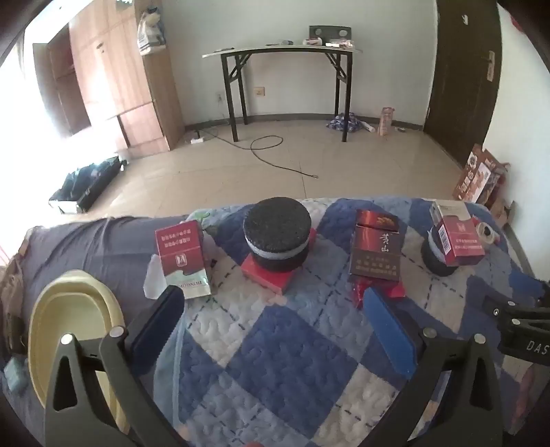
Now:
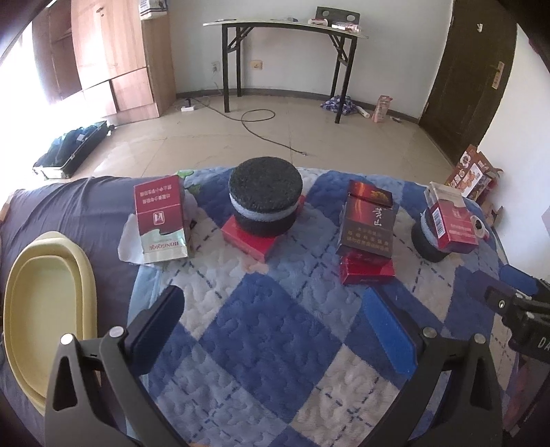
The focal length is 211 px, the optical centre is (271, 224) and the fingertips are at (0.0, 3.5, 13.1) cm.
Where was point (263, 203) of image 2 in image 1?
[275, 244]
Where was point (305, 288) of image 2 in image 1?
[321, 315]
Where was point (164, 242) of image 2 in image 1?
[188, 282]
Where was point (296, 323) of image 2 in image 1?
[314, 348]
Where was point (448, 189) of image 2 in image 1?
[452, 203]
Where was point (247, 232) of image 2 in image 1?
[264, 269]
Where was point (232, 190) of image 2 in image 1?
[247, 233]
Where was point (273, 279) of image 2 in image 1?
[291, 309]
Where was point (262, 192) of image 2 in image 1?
[273, 234]
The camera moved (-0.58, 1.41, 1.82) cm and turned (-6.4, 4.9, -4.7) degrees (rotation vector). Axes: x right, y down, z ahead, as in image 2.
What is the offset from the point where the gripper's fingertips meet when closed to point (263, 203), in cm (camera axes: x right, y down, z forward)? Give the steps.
Match in image 1: (275, 244)
Lens distortion: small
Without the rotation = (275, 244) rotated by (6.4, -4.9, 4.7) degrees = (256, 220)
Shift in y = 220 - 203 = 17 px
Pixels from centre = 220 - 224 = -4 px
Depth = (focal length × move down - pixels from centre × move ahead) / shift = (211 × 1.41 - (-4) × 1.82) / 17 = (297.51 - (-7.28)) / 17 = 304.79 / 17 = 17.9 cm
Right of the camera = (x - centre x) × depth / focal length = (263 - 271) × 17.9 / 211 = -0.7 cm
Down from the camera = (y - centre y) × depth / focal length = (203 - 224) × 17.9 / 211 = -1.8 cm
From the fingertips = (right, down, depth) - fingertips = (-0.7, -1.8, 17.9) - (0.0, 3.5, 13.1) = (-0.7, -5.3, 4.8) cm
Would the fingertips close on that exact spot? no
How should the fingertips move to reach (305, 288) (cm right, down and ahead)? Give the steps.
Match in image 1: (321, 315)
Lens distortion: too large to triangulate
Depth ≈ 21.0 cm
Right of the camera ≈ 3.4 cm
Down from the camera ≈ 6.6 cm
From the fingertips = (right, down, depth) - fingertips = (3.4, 6.6, 21.0) - (0.0, 3.5, 13.1) = (3.4, 3.1, 7.9) cm
Would the fingertips close on that exact spot? no
